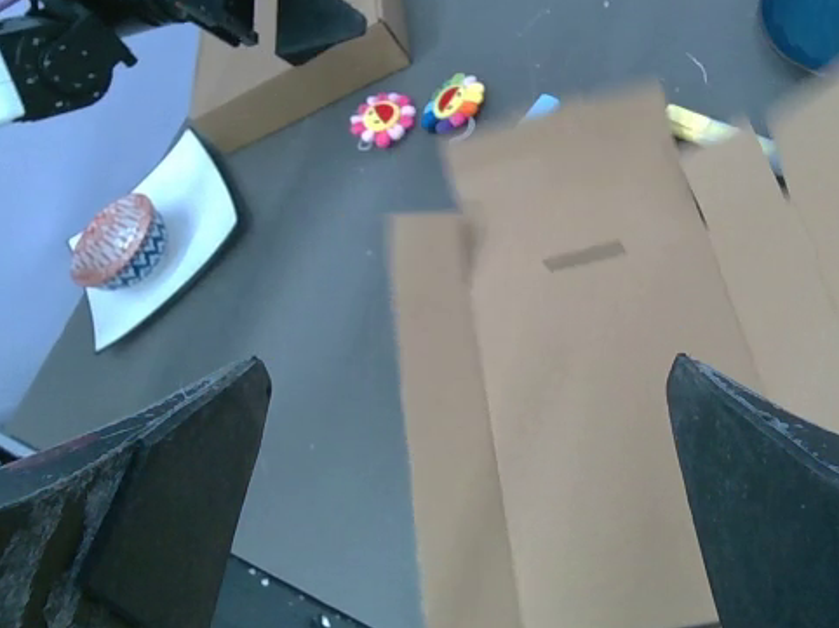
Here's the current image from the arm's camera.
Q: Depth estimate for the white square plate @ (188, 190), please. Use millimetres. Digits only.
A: 793
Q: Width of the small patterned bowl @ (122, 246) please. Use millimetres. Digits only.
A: 111
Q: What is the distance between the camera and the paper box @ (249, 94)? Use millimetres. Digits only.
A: 755
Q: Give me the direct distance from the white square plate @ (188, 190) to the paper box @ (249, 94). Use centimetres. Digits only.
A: 13.7
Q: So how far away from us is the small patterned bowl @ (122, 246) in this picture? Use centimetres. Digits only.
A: 72.0
